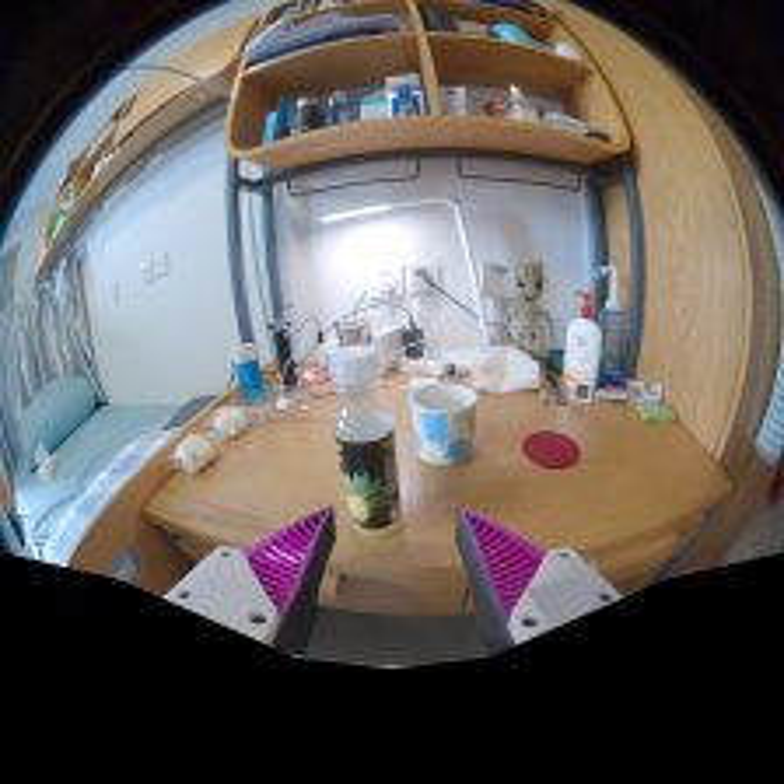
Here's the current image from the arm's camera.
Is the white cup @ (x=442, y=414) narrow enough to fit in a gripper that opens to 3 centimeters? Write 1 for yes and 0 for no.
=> 0
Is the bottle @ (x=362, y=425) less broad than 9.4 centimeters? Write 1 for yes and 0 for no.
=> 1
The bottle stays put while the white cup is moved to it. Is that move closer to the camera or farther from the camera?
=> Closer
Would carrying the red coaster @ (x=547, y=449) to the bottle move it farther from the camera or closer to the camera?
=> Closer
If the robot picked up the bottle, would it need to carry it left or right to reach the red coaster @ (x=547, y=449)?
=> Right
